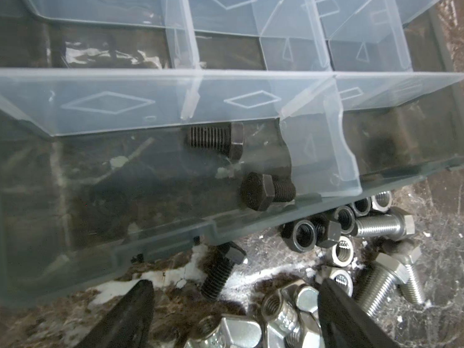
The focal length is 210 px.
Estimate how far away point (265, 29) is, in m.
0.160
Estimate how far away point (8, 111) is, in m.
0.079
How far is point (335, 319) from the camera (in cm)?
7.9
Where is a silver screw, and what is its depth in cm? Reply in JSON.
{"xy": [393, 226], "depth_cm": 16.9}
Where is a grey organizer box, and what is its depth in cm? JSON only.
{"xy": [100, 194], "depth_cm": 11.8}
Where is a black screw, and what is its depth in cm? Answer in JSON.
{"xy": [231, 256], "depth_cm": 12.3}
